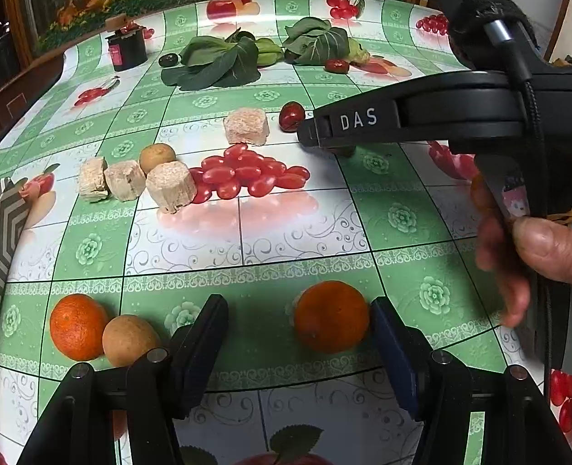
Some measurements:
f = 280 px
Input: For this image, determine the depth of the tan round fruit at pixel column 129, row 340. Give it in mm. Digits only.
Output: 94
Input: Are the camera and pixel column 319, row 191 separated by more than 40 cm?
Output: no
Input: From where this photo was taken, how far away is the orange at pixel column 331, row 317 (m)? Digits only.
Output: 0.104
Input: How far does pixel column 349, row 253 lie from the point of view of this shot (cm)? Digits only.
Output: 14.6
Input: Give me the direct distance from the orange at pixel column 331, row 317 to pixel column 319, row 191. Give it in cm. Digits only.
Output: 8.9
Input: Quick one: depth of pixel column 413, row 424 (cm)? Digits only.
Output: 9.2
